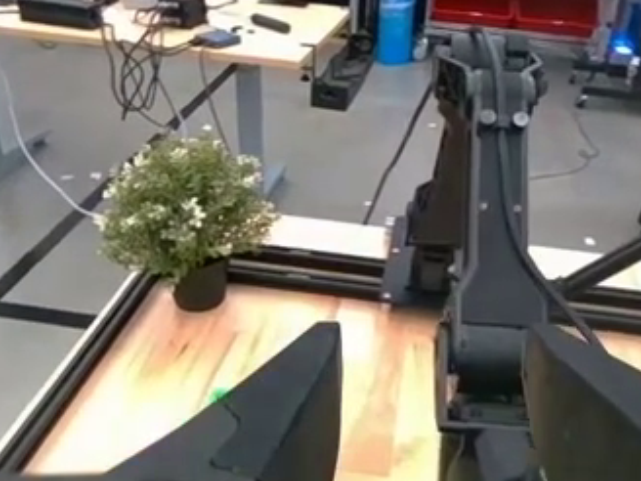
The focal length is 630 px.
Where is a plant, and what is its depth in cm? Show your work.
Position in the image: (188, 216)
Edge pixels: (103, 239), (258, 173)
Size in pixels = √((258 - 103)² + (239 - 173)²) = 168 px
True size ≈ 18.8 cm
Distance = focal length × true size / size in pixels = 630 × 18.8 / 168 = 70.5 cm
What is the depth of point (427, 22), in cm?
464.3
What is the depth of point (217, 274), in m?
0.788
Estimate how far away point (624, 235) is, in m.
2.808
